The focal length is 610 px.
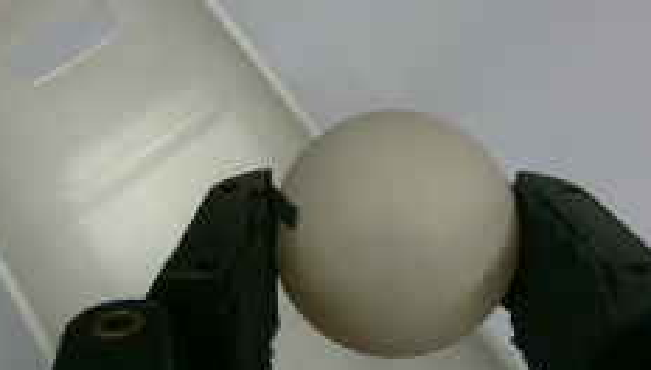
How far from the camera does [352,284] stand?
0.090 m

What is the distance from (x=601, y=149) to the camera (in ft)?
0.857

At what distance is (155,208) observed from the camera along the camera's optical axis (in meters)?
0.271

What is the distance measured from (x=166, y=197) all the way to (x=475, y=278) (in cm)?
20.4

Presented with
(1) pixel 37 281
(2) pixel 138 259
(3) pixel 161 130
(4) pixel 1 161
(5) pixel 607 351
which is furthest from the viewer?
(3) pixel 161 130

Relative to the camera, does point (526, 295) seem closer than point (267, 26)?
Yes

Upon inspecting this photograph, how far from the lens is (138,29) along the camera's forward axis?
0.247 metres

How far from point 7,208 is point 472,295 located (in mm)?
182

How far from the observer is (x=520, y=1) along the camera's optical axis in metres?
0.294

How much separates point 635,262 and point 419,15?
0.789 ft

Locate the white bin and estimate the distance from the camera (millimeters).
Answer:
(71, 166), 274 millimeters

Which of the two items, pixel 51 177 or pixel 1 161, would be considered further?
pixel 51 177

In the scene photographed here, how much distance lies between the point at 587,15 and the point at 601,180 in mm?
85

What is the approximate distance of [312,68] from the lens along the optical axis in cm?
28.9

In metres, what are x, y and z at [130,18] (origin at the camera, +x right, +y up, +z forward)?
(-0.077, 0.066, 0.241)

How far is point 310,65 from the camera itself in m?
0.290

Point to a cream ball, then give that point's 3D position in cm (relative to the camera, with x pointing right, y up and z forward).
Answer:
(397,234), at (1.1, -0.7, 8.9)

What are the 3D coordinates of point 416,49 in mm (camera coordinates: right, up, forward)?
(43, 64, 289)

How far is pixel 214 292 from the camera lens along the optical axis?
2.91 inches
